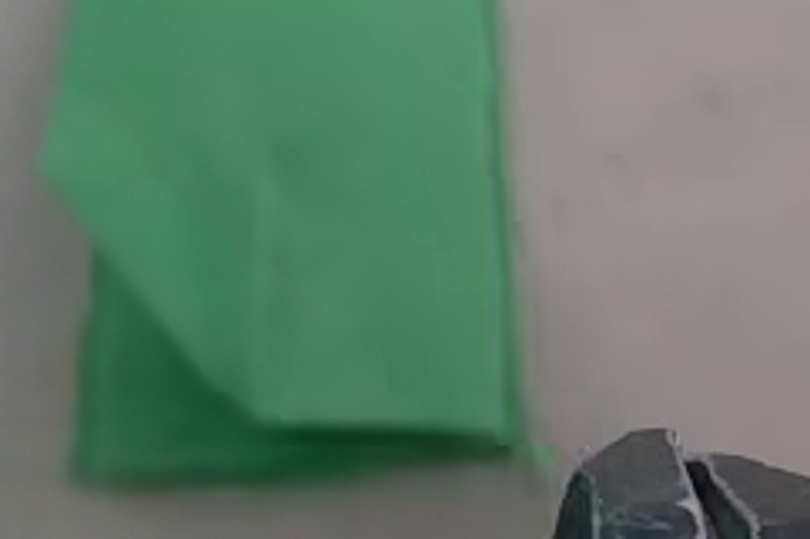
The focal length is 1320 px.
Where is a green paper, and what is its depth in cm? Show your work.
Location: (272, 135)
Edges: (65, 46), (493, 23)
Span in pixels = sqrt((493 - 65)^2 + (46 - 23)^2) = 429 px
Actual span: about 3.8 cm
Distance from the camera = focal length * actual span / span in pixels = 1320 * 3.8 / 429 = 11.7 cm
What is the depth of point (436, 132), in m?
0.116
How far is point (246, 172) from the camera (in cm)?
11.2
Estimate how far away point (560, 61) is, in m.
0.121
